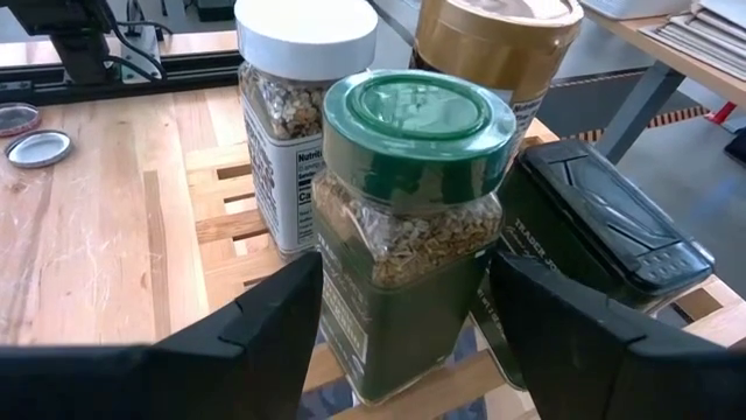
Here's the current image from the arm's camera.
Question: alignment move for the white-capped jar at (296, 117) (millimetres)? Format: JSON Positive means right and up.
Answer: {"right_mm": -34, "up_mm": 40}

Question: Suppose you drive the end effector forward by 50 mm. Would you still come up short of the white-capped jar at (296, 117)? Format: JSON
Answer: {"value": false}

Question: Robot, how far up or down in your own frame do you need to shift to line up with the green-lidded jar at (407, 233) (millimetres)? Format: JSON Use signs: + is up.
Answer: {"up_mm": 20}

